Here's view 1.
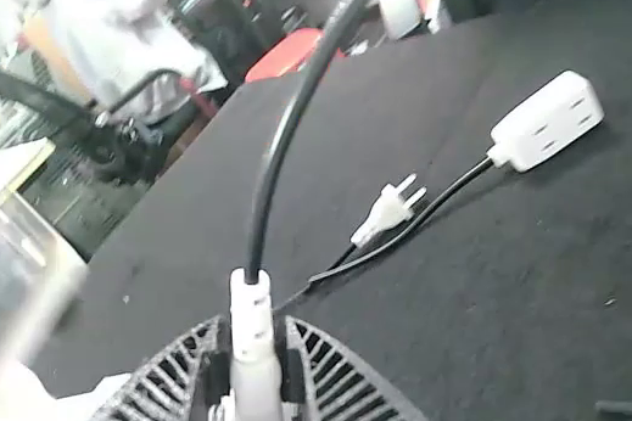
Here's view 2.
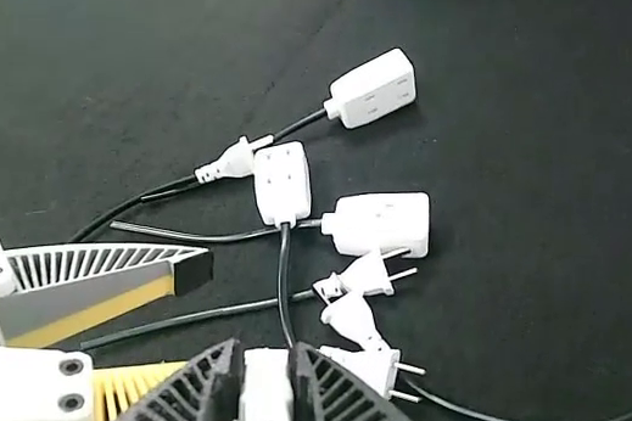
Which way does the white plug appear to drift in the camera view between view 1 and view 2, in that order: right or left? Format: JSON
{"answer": "left"}
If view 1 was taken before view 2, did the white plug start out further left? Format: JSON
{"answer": "no"}
